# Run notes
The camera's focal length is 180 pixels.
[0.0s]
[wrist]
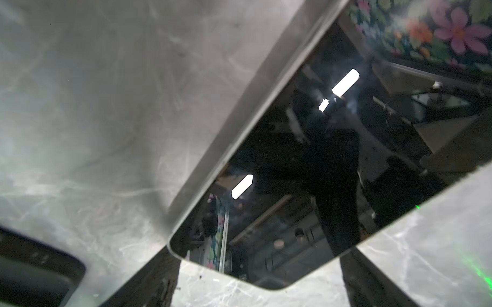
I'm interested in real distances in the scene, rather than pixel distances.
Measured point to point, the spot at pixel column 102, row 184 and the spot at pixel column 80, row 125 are 0.028 m apart.
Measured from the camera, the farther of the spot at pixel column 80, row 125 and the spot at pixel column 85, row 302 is the spot at pixel column 85, row 302.
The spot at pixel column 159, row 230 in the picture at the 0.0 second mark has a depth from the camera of 0.102 m.
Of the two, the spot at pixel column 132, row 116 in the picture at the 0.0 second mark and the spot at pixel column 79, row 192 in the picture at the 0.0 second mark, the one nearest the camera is the spot at pixel column 132, row 116 in the picture at the 0.0 second mark.
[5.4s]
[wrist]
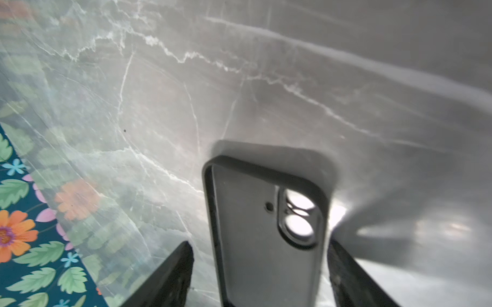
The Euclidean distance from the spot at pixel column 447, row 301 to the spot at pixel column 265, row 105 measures 0.115 m.
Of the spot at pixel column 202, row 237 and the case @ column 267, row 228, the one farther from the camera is the spot at pixel column 202, row 237.
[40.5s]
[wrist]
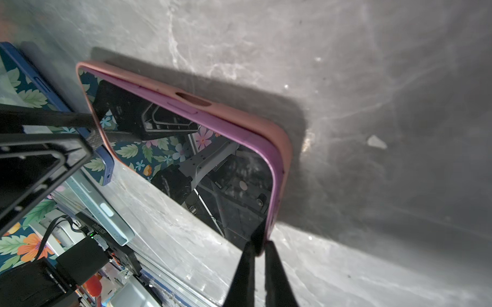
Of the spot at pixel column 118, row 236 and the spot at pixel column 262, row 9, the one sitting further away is the spot at pixel column 118, row 236.
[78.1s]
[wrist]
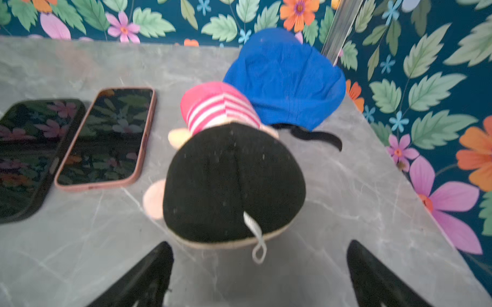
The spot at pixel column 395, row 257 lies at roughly 0.179 m from the camera.
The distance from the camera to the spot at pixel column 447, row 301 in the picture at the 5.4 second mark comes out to 0.076 m.
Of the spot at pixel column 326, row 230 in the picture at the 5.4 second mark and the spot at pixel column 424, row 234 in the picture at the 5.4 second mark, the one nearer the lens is the spot at pixel column 424, row 234 in the picture at the 5.4 second mark.
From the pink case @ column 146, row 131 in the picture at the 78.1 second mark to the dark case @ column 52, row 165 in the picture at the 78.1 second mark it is 0.092 m.
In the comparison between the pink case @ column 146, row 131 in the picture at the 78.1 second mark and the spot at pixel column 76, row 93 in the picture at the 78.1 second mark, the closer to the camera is the pink case @ column 146, row 131 in the picture at the 78.1 second mark.
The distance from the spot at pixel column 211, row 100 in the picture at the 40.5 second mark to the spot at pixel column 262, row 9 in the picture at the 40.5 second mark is 0.044 m.
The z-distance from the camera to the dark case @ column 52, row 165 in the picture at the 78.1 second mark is 0.203 m.
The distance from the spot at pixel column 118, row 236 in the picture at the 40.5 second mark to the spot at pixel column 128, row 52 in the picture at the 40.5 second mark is 0.294 m.
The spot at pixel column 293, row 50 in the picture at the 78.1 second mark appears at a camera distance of 0.313 m.
